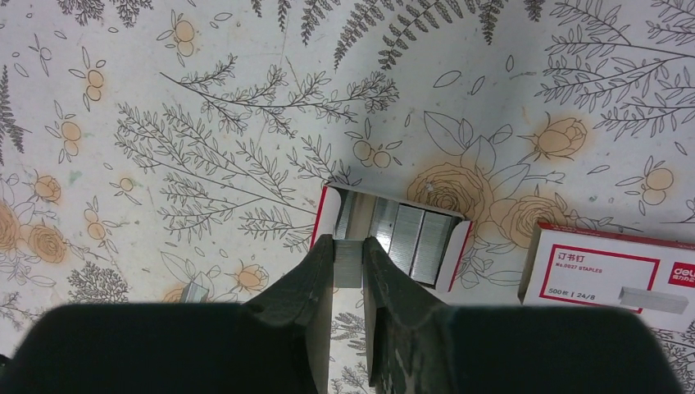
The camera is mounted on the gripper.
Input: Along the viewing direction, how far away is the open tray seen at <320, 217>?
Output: 17.3 cm
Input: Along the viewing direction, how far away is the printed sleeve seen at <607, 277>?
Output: 15.4 cm
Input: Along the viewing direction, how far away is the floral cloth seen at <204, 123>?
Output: 18.4 cm
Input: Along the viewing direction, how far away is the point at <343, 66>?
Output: 16.2 cm
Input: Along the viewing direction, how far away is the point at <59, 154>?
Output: 20.7 cm
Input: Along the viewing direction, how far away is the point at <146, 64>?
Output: 18.1 cm
